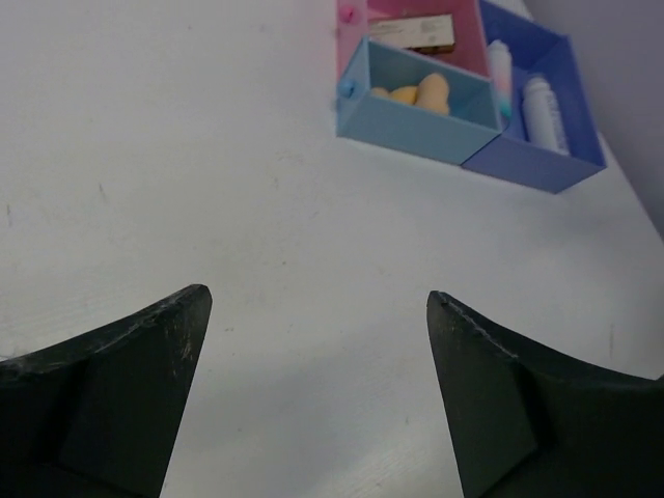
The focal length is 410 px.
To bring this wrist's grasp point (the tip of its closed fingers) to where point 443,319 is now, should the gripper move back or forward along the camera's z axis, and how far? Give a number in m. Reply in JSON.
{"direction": "back", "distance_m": 0.022}

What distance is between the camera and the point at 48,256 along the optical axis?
0.299 metres

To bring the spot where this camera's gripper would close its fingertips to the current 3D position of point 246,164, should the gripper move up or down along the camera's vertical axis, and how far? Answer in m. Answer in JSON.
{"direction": "up", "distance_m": 0.101}

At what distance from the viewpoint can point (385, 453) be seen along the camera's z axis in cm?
34.6

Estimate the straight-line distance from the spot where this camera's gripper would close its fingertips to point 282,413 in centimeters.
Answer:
21.1

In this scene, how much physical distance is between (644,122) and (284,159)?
60.2cm

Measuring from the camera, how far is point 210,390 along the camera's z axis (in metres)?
0.311

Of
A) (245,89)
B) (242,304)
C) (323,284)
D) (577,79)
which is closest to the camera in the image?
(242,304)

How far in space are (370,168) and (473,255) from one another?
0.153m

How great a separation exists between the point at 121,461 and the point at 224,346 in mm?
239

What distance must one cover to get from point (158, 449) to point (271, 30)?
468 mm

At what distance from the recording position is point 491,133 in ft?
1.447

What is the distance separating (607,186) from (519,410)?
2.238 ft

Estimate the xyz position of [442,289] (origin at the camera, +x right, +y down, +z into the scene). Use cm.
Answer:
(11.6, 3.9, 43.0)

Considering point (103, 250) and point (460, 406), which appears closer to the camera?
point (460, 406)

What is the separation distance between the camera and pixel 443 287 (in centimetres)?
43.1

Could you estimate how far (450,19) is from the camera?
0.476m

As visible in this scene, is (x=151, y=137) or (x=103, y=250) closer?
(x=103, y=250)

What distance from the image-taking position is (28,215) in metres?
0.303

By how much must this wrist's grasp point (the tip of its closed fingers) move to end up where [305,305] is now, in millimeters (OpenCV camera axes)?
(-18, 30, 215)

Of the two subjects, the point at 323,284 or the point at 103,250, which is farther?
the point at 323,284

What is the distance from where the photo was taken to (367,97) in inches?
15.35

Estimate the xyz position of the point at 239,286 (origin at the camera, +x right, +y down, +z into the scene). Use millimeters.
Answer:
(-79, 29, 347)

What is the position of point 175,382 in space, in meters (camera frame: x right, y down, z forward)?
(-0.047, 0.039, 0.122)

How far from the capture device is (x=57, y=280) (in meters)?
0.296

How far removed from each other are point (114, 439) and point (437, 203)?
1.401 ft

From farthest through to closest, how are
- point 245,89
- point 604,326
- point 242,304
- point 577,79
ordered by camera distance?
point 577,79 > point 604,326 > point 245,89 > point 242,304
